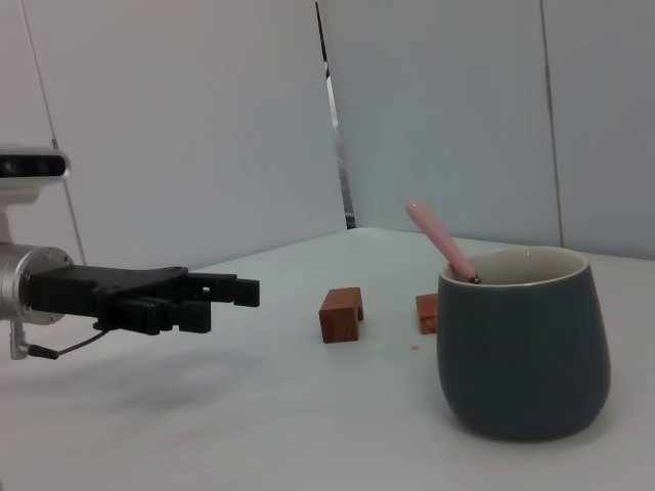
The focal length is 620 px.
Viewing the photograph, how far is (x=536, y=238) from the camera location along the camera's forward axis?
73.3 cm

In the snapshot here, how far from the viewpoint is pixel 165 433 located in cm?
40.4

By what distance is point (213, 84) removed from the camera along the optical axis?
0.878m

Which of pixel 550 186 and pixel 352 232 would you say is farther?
pixel 352 232

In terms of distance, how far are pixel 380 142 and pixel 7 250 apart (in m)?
0.587

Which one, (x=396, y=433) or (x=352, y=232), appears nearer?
(x=396, y=433)

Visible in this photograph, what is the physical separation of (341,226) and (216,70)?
309 mm

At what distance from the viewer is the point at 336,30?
930mm

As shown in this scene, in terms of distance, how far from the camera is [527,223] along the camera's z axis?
0.736 metres

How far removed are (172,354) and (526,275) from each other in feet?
1.069

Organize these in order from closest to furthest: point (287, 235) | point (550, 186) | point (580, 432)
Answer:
point (580, 432) < point (550, 186) < point (287, 235)

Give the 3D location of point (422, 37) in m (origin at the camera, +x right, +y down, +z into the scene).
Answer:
(0.112, -0.266, 0.791)

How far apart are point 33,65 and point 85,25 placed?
3.27 inches

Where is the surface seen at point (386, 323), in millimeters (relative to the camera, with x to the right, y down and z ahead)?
(46, 68, 546)

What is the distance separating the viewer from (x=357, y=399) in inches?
16.11

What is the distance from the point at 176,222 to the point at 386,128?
32.9cm

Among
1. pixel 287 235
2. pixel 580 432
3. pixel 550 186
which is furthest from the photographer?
pixel 287 235

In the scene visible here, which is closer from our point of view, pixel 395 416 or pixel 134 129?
pixel 395 416

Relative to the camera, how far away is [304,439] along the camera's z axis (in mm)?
369

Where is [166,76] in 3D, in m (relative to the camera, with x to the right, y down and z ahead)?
(-0.228, -0.232, 0.846)

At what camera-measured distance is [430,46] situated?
2.578 feet

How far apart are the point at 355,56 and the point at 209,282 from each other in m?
0.559

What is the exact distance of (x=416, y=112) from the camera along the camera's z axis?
838 millimetres
